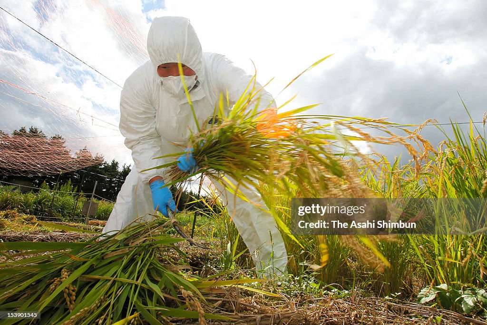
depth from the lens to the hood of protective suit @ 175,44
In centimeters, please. About 152.4 cm
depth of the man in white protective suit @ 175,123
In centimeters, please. About 174.3 cm
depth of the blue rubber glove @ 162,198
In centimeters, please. About 151.6 cm
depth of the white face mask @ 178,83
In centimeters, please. About 156.3 cm
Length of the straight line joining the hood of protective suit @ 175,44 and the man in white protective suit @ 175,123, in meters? About 0.394 m
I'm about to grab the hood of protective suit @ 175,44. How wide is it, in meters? About 0.260 m
